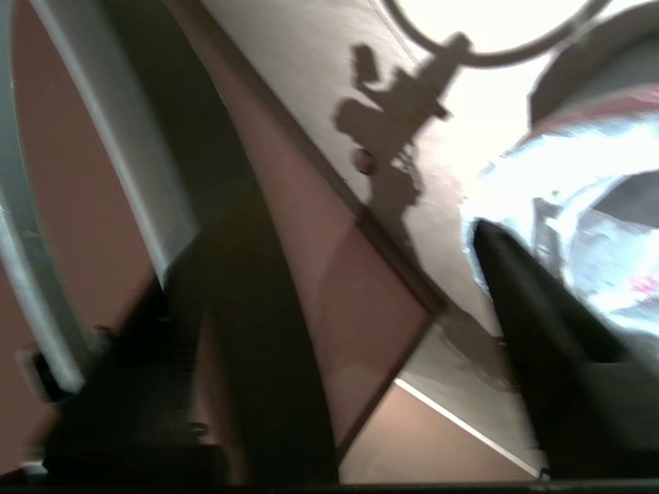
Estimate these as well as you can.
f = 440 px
Is the distance from the camera to pixel (567, 252) smaller than the distance from the camera to pixel (459, 185)? Write 1 for yes and 0 for no.
Answer:
1
What's nearer the camera in this picture, pixel (613, 289) or pixel (467, 108)?
Answer:
pixel (613, 289)
Pixel (613, 289) and pixel (467, 108): distance? (Unit: cm)
Answer:
35.0 centimeters
Measure the straight-line distance from pixel (496, 32) to pixel (459, 185). (Unit: cm)
Answer:
25.1 centimeters
is pixel (496, 32) behind pixel (371, 368) depth-wise
Write 1 for yes and 0 for no.
Answer:
0
